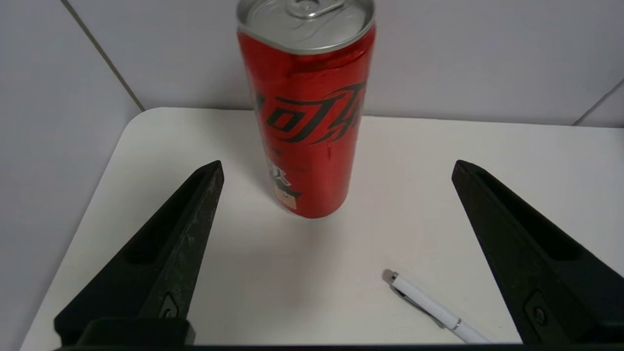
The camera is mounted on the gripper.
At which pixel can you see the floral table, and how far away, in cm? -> not in view
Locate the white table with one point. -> (x=439, y=160)
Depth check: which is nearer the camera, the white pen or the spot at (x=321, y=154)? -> the spot at (x=321, y=154)
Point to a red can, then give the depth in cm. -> (x=306, y=117), 13.6cm
